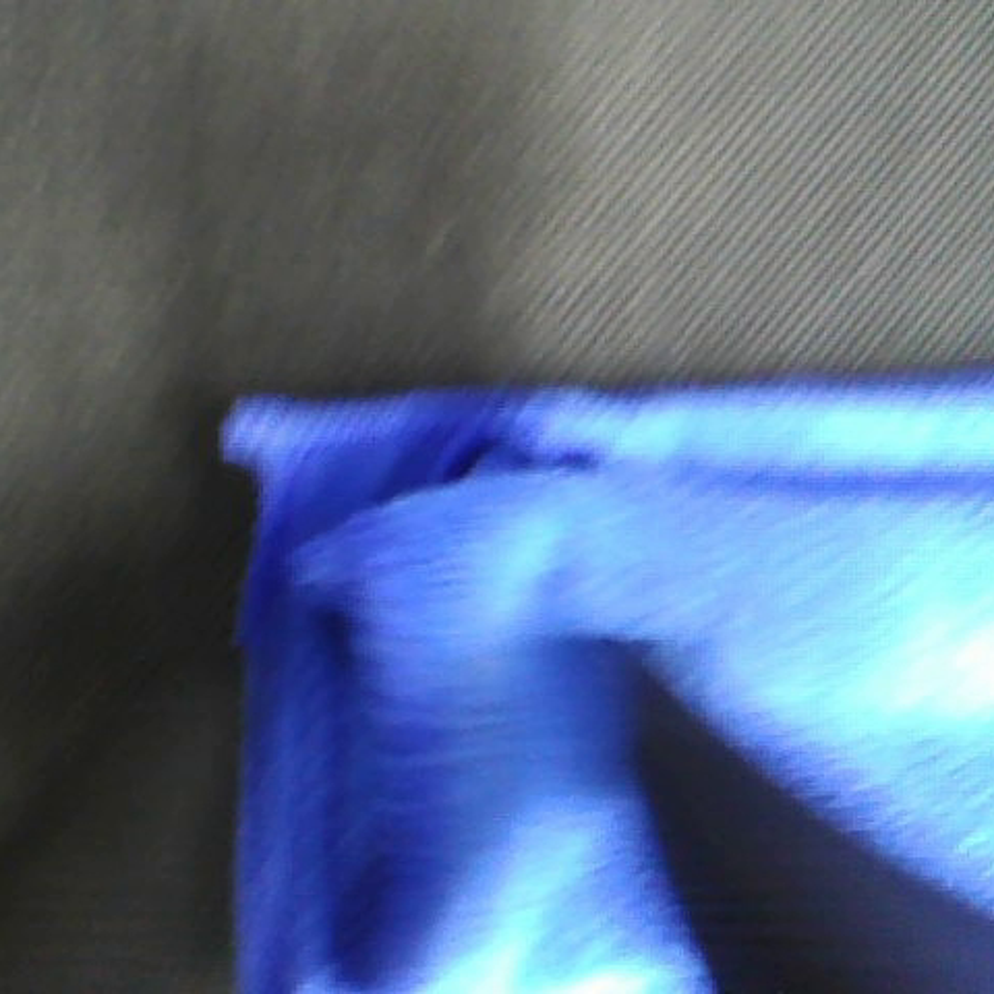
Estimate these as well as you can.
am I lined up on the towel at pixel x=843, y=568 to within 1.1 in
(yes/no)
no
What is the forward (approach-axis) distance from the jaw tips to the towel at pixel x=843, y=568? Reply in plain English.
Something like 0.7 in.
